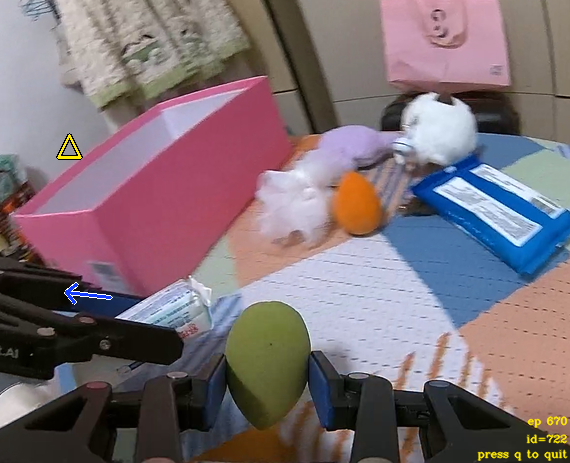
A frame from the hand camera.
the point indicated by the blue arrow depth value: 20 cm
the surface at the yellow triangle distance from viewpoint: 137 cm
